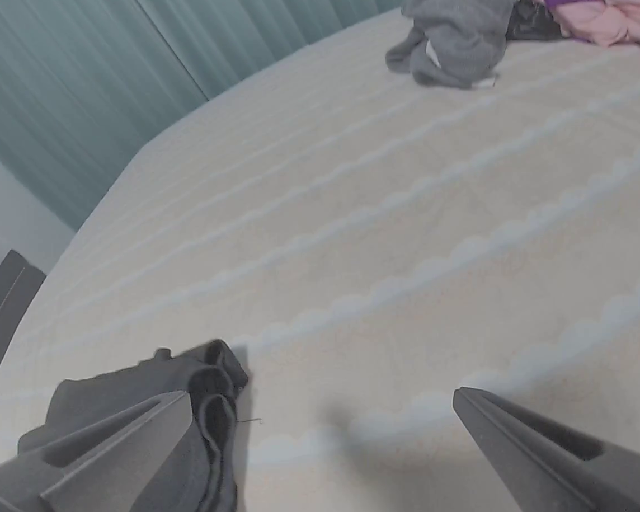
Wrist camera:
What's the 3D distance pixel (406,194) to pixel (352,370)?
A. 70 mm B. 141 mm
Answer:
B. 141 mm
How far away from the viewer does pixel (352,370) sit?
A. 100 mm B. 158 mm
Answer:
B. 158 mm
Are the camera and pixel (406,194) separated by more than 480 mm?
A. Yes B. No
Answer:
B. No
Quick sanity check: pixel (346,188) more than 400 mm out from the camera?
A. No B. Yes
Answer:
A. No
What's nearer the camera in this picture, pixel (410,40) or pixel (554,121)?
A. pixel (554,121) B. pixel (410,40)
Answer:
A. pixel (554,121)
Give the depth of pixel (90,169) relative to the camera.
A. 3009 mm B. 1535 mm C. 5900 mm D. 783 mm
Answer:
B. 1535 mm
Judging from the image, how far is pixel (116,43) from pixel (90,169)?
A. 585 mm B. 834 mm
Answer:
B. 834 mm
